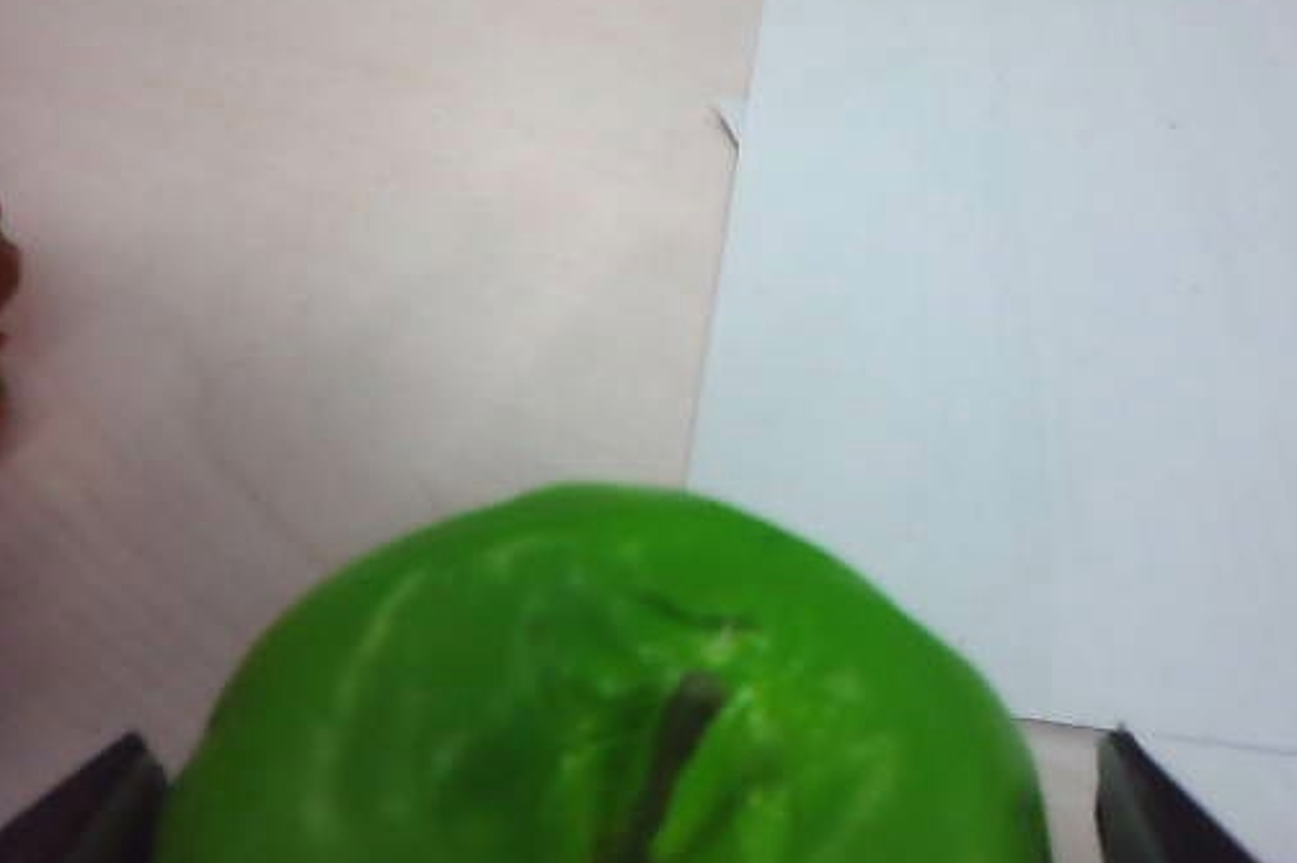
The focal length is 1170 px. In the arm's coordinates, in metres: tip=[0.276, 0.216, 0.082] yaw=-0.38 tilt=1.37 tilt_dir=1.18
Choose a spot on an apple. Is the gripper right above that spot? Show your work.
Apple: pixel (592, 709)
Going straight down, the gripper lands at: (626, 748)
Error right in the picture ≈ -0.003 m
Error up in the picture ≈ -0.001 m
Picture right, in the arm's axes = (cos(yaw), sin(yaw)) = (cos(-0.38), sin(-0.38)) = (0.929, -0.371)
Picture up, in the arm's axes = (-sin(yaw), cos(yaw)) = (0.371, 0.929)
Move = error right × picture right + error up × picture up = -0.003 × (0.929, -0.371) + (-0.001) × (0.371, 0.929) = (-0.003, 0.000) m
Goal = tip + move = (0.276, 0.216) + (-0.003, 0.000) = (0.273, 0.216) m
Distance to move = √((-0.003)² + 0.000²) = 0.003 m
Lined up (within 0.02 m)? 0.003 < 0.02, so yes
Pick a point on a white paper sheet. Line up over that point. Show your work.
White paper sheet: pixel (1161, 321)
Going straight down, the gripper lands at: (626, 748)
Error right in the picture ≈ 0.088 m
Error up in the picture ≈ 0.109 m
Picture right, in the arm's axes = (cos(yaw), sin(yaw)) = (cos(-0.38), sin(-0.38)) = (0.929, -0.371)
Picture up, in the arm's axes = (-sin(yaw), cos(yaw)) = (0.371, 0.929)
Move = error right × picture right + error up × picture up = 0.088 × (0.929, -0.371) + 0.109 × (0.371, 0.929) = (0.122, 0.069) m
Goal = tip + move = (0.276, 0.216) + (0.122, 0.069) = (0.398, 0.285) m
Distance to move = √(0.122² + 0.069²) = 0.140 m
Already lined up (within 0.02 m)? 0.140 ≥ 0.02, so no
